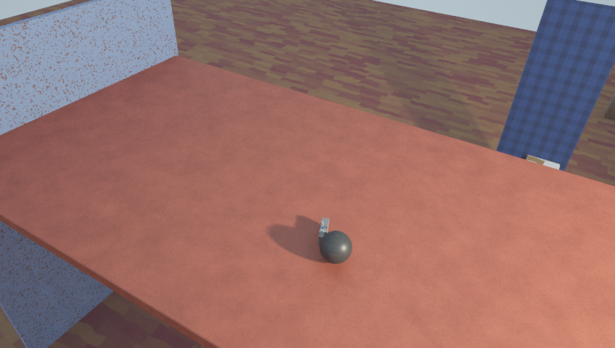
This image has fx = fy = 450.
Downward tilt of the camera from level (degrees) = 37
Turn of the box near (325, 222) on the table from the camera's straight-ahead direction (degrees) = 7
